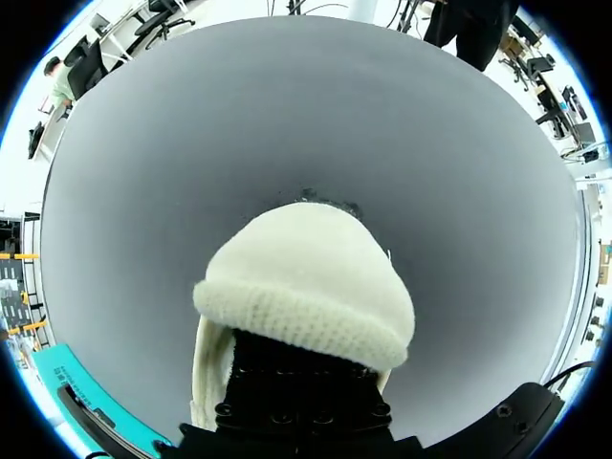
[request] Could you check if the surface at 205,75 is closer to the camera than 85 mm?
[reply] Nope.
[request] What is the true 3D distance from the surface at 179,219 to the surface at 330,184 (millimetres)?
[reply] 129
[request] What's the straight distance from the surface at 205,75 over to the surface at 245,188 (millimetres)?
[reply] 166
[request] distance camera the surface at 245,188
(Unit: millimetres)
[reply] 149
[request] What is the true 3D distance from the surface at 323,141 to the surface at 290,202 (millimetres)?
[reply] 57
